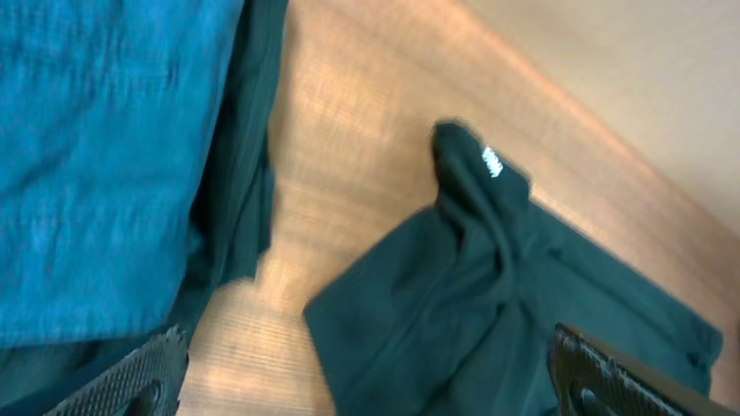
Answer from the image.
Is the tool tip closer to the dark garment located at [433, 321] or the small white tag located at [494, 163]?

the dark garment

